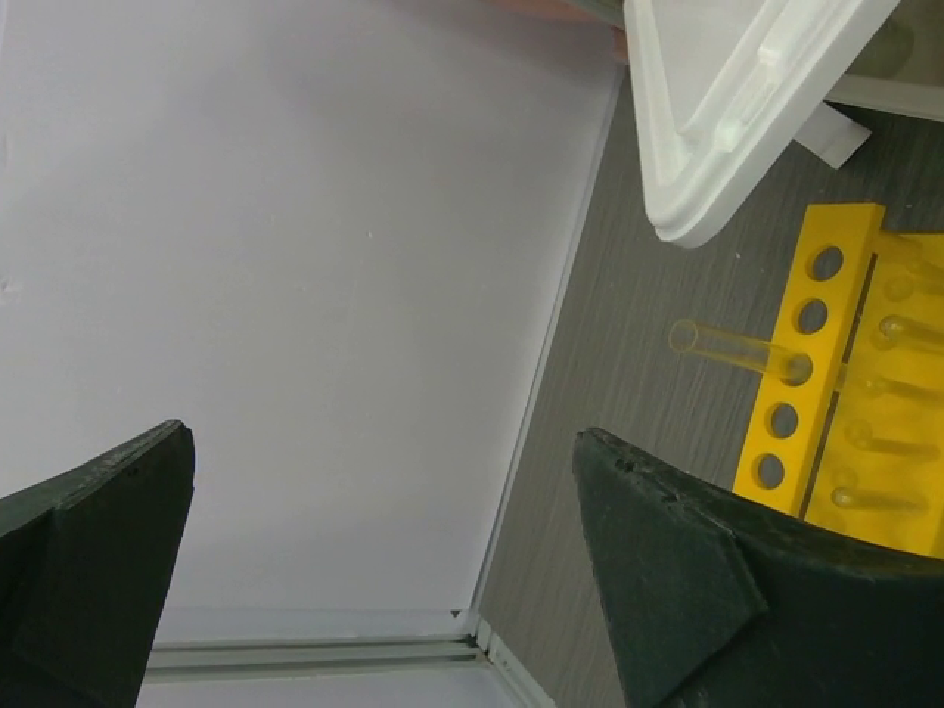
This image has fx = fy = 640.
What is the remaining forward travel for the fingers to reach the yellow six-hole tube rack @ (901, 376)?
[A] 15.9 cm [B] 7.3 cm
[A] 15.9 cm

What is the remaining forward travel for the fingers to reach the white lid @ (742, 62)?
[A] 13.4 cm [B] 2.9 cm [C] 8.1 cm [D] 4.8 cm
[A] 13.4 cm

